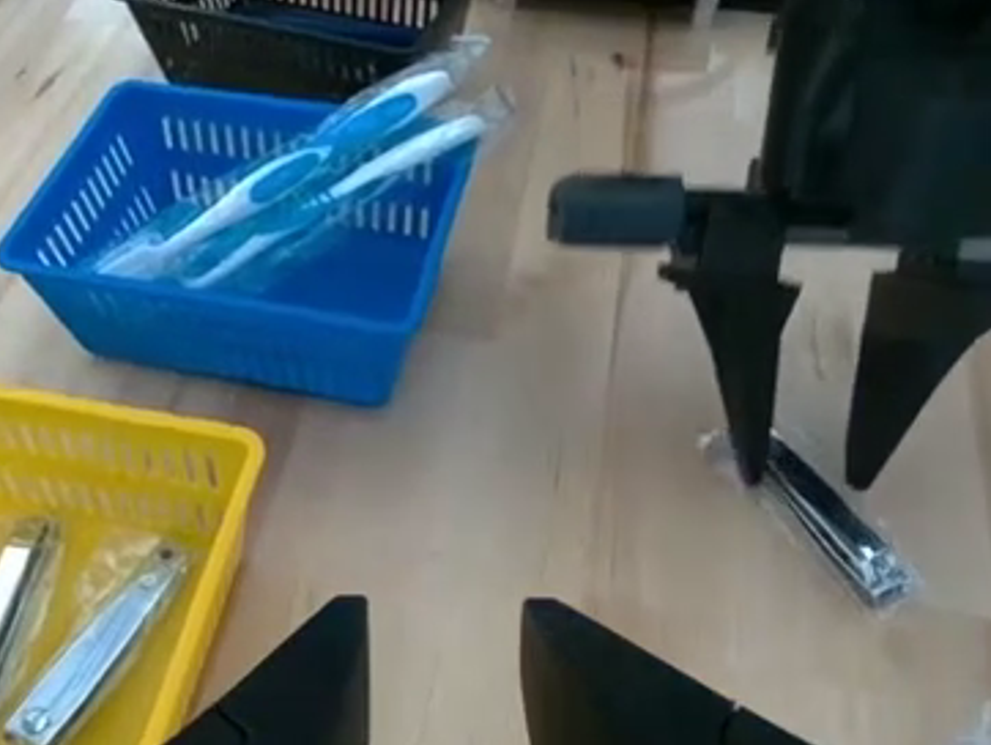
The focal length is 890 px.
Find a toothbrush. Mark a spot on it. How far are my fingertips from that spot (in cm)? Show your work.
Where the fingertips would meet: pixel (451, 645), depth ~ 11.0 cm
Toothbrush: pixel (406, 99), depth ~ 32.8 cm
Ahead = object depth - fingertip depth = 32.8 - 11.0 = 21.8 cm
Right of the fingertips ~ 0.4 cm
Down from the fingertips ~ -16.4 cm
Straight-line distance = sqrt(ahead**2 + right**2 + down**2) = sqrt(21.8**2 + 0.4**2 + (-16.4)**2) = 27.3 cm
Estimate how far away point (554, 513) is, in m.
0.31
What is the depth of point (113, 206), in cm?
36.5
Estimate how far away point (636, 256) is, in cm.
38.0
